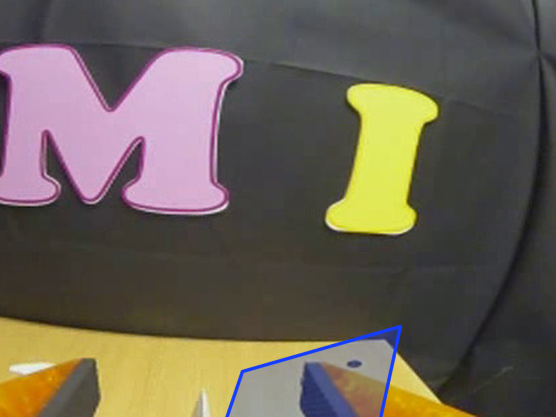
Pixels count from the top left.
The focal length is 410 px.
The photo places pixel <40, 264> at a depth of 56.1 cm.
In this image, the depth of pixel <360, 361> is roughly 68.5 cm.
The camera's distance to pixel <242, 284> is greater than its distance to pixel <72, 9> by 18.9 cm.
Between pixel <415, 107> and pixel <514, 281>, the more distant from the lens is pixel <514, 281>.
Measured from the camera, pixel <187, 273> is 62.1 cm away.
